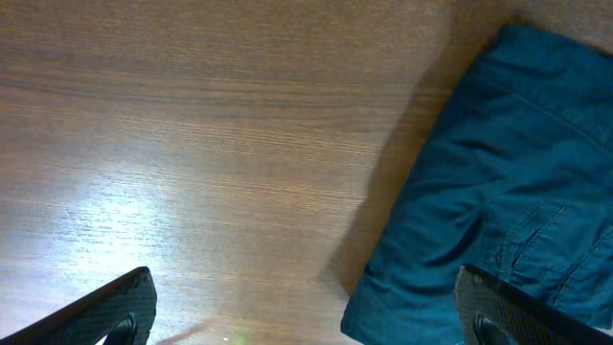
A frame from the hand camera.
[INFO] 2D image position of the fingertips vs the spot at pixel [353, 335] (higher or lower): higher
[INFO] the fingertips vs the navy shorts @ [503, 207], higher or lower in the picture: lower
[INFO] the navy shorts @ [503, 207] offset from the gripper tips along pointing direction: 139 millimeters
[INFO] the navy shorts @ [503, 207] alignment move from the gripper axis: right 157 millimeters and down 61 millimeters
